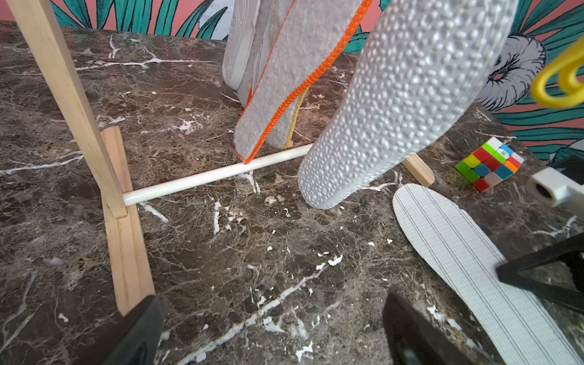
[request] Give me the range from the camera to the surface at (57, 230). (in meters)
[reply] The surface at (57, 230) sits about 0.225 meters away.
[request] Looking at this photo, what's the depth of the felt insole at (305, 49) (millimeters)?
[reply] That's 202 millimeters.
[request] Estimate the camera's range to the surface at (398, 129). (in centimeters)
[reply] The surface at (398, 129) sits about 18.2 centimeters away.
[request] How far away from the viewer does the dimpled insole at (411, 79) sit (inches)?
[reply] 6.4 inches.
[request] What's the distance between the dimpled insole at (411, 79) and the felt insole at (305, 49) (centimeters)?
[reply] About 8.7 centimeters apart.
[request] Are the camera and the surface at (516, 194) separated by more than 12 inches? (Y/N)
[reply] Y
